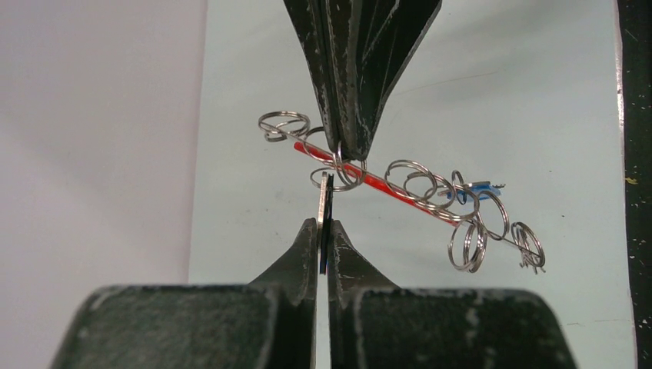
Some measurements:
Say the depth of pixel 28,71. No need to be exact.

52 cm

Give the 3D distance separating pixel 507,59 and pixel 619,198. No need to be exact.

17 cm

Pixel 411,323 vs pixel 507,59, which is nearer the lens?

Pixel 411,323

